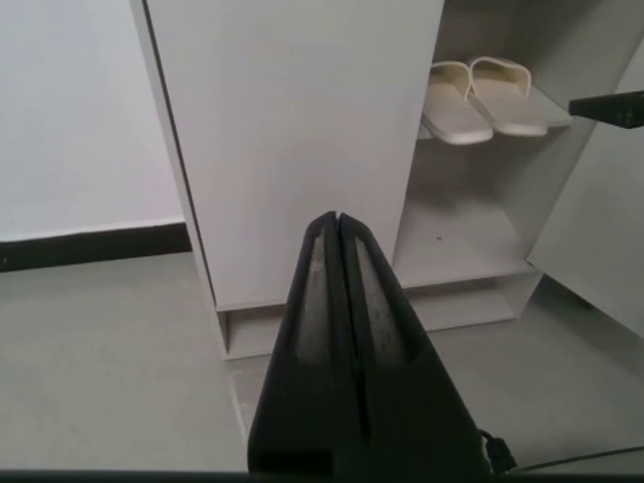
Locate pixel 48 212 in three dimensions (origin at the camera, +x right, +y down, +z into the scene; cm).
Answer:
(-51.1, -5.4, 78.6)

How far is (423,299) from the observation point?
0.81m

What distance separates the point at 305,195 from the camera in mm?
526

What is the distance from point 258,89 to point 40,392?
0.62 metres

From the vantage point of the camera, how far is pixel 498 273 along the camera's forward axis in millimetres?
714

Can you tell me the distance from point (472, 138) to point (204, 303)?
542 millimetres

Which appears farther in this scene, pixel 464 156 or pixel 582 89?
pixel 464 156

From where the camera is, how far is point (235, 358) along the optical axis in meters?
0.74

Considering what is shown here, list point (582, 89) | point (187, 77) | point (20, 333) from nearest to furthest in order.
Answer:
point (187, 77) < point (582, 89) < point (20, 333)

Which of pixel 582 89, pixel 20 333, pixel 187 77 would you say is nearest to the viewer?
pixel 187 77

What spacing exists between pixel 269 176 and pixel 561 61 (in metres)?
0.46

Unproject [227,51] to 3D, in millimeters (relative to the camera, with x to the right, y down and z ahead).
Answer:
(-87, -173, 395)

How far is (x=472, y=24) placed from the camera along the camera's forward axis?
2.376 ft

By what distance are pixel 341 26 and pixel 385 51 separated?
53 millimetres

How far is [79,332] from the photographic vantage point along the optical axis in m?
0.76

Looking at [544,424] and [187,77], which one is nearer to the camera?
[187,77]

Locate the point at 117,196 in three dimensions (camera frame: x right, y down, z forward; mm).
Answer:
(-384, -84, 795)

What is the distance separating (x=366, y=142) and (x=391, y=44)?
107 millimetres

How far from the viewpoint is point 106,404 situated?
67.8cm

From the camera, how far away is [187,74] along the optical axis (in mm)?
399

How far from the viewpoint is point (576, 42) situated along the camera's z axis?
1.979 ft

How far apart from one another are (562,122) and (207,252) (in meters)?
0.51
